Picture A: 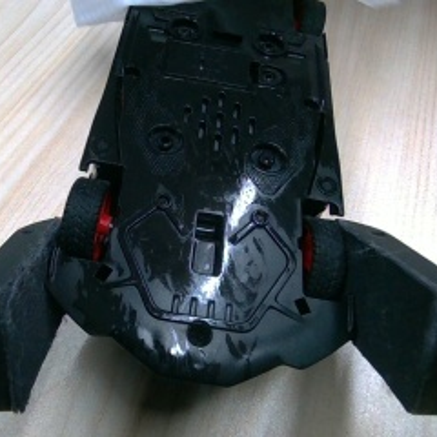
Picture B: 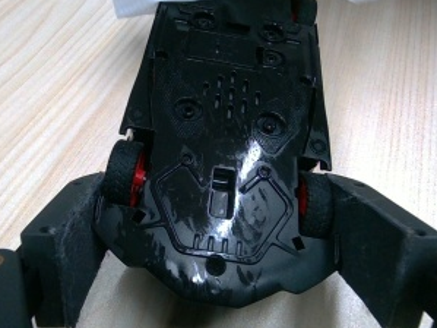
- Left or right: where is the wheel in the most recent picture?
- Left
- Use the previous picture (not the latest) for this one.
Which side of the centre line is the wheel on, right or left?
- Left
